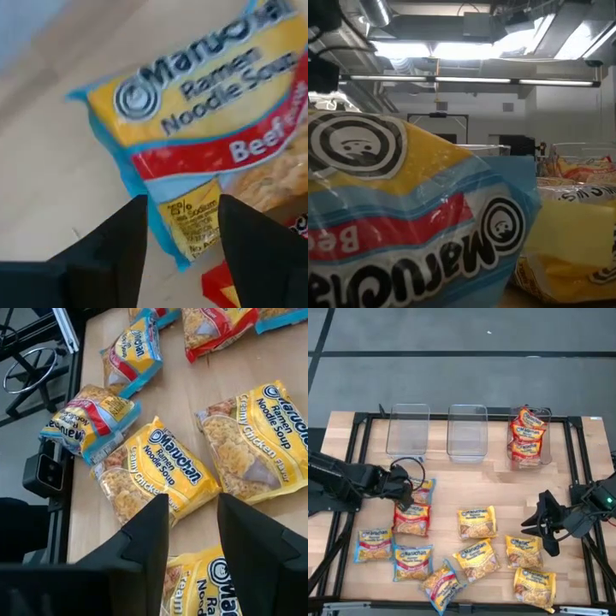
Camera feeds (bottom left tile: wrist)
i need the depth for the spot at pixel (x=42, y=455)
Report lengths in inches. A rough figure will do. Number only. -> 15
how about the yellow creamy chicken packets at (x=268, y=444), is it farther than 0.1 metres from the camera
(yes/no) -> Yes.
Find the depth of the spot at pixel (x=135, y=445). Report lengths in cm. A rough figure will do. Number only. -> 36
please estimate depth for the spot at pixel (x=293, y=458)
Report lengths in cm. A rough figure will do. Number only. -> 27
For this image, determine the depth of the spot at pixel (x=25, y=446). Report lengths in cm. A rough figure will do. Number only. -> 187
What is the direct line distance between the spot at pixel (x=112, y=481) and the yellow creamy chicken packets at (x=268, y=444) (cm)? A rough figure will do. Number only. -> 18
